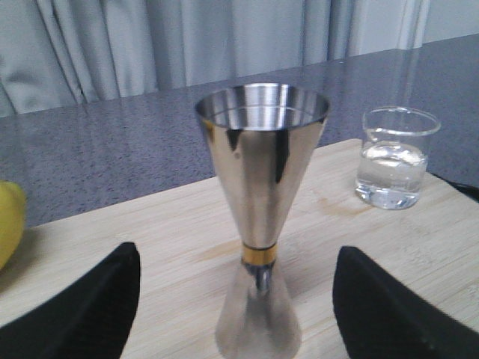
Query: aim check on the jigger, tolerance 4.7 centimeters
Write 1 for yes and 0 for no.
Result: 1
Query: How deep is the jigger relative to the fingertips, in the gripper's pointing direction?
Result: 0.8 centimeters
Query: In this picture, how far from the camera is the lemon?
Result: 20.5 centimeters
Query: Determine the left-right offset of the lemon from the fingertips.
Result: left by 12.4 centimeters
